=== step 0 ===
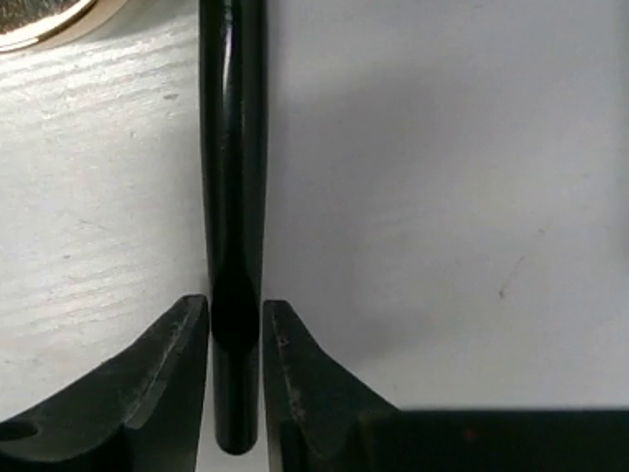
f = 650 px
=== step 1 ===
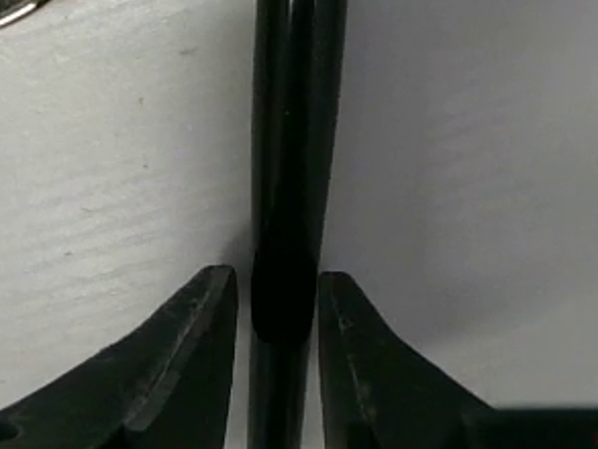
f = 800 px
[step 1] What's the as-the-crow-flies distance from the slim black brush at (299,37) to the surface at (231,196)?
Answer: Roughly 3.4 cm in a straight line.
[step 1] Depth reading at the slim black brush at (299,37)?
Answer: Close to 12.4 cm.
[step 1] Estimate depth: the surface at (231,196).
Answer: 14.4 cm from the camera.
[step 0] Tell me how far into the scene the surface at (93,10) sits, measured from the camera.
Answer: The camera is 9.0 cm from the surface at (93,10).
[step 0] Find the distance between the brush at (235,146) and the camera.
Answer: It's about 13.4 cm away.
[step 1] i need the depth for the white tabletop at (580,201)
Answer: 14.3 cm from the camera.
